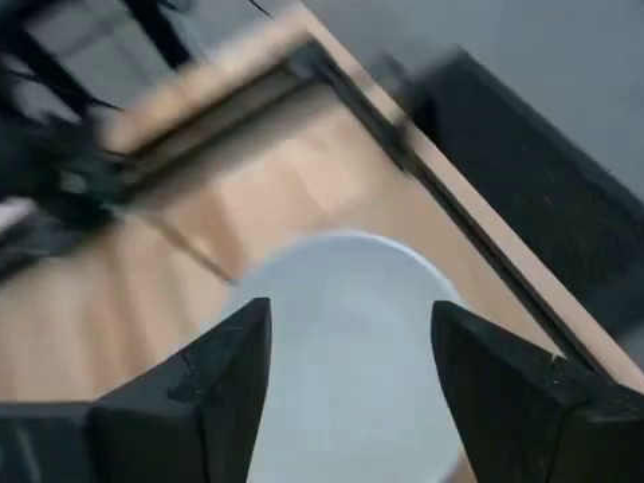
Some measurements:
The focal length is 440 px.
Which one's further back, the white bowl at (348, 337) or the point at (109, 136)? point at (109, 136)
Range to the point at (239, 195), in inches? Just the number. 20.3
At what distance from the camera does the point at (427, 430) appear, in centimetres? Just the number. 22.7
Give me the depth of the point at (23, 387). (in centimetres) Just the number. 47.3
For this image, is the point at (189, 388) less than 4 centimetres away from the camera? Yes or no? No.
